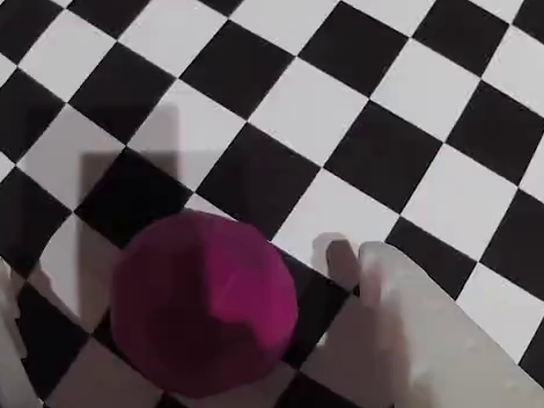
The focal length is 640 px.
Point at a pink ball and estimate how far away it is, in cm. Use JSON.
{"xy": [205, 297], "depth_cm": 9.7}
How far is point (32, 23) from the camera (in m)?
0.15
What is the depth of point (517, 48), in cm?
15.3
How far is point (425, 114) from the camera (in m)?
0.14
